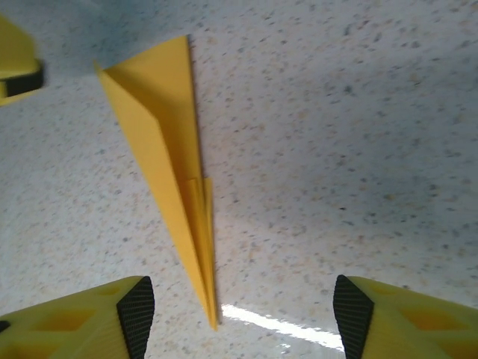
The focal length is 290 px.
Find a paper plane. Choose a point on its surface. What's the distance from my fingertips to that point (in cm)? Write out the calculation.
Where the fingertips would meet: at (244, 291), depth ≈ 9.3 cm
Paper plane: at (166, 168), depth ≈ 19.3 cm
Ahead = object depth - fingertip depth = 19.3 - 9.3 = 10.0 cm
Right of the fingertips ≈ -5.0 cm
Down from the fingertips ≈ -4.4 cm
Straight-line distance = √(ahead² + right² + down²) = √(10.0² + (-5.0)² + (-4.4)²) = 12.0 cm
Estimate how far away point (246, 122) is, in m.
0.177
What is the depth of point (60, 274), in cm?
25.2
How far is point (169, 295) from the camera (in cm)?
19.6
